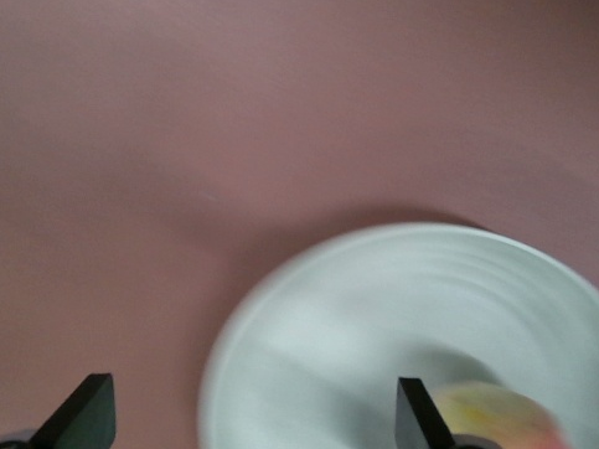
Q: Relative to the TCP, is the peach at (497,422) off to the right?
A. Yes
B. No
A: A.
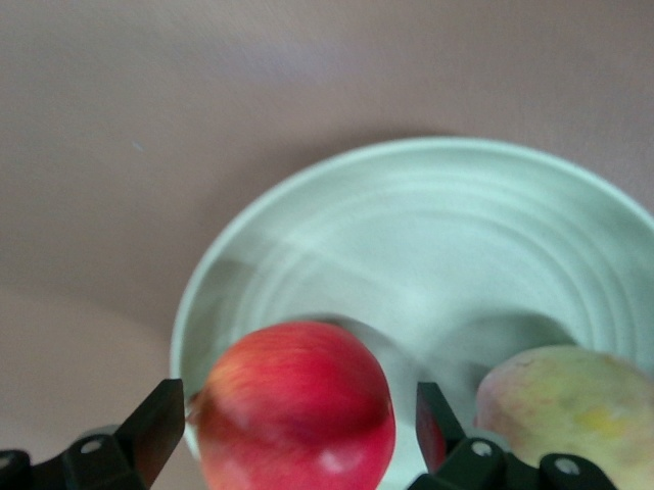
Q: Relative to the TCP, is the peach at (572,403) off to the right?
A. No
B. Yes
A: B.
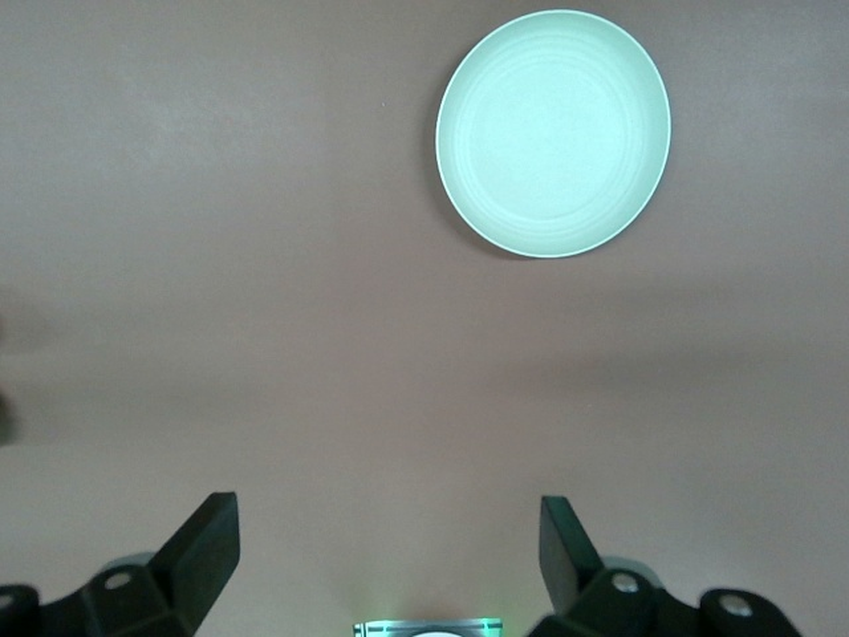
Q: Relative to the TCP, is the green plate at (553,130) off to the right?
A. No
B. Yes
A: B.
